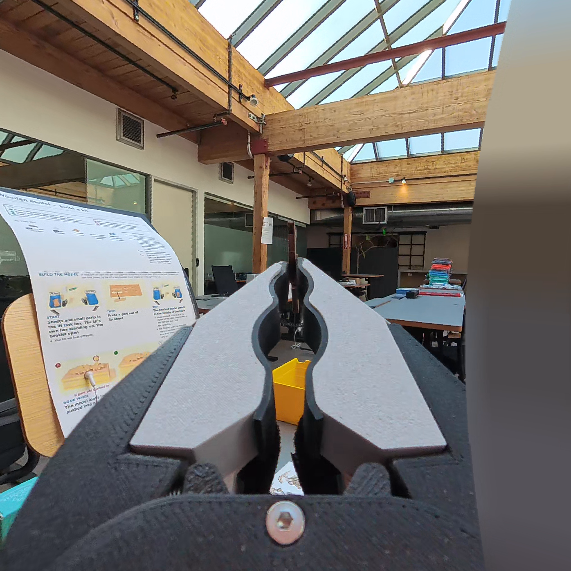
Question: What distance is the yellow bin at (289,393) from the camera at, in inches?
Answer: That's 31.0 inches.

Question: What distance is the wooden board at (25,376) from the camera at, in inches?
Answer: That's 17.6 inches.

Question: What distance is the spot at pixel (52,305) from the camera at, in inches?
Answer: That's 19.5 inches.

Question: What distance is the spot at pixel (161,424) from the camera at, in inches?
Answer: That's 2.7 inches.

Question: What distance is the spot at pixel (73,224) from the camera at, in inches?
Answer: That's 23.9 inches.

Question: What distance is the printed instruction sheet at (94,304) from the camera at, in inches?
Answer: That's 21.5 inches.

Question: What depth would a depth sensor at the camera report for the spot at pixel (163,336), in inches?
Answer: I'd say 25.2 inches.

Question: How far is the spot at pixel (430,378) from me, looking through this camera, in inches?
Answer: 3.0 inches, roughly.

